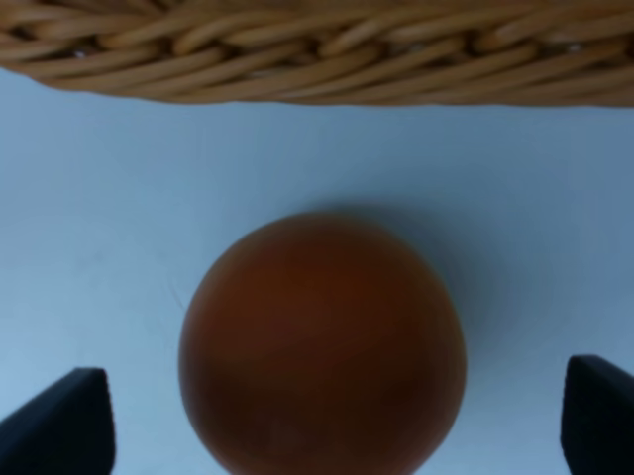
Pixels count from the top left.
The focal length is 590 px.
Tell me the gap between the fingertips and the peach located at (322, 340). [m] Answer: 0.011 meters
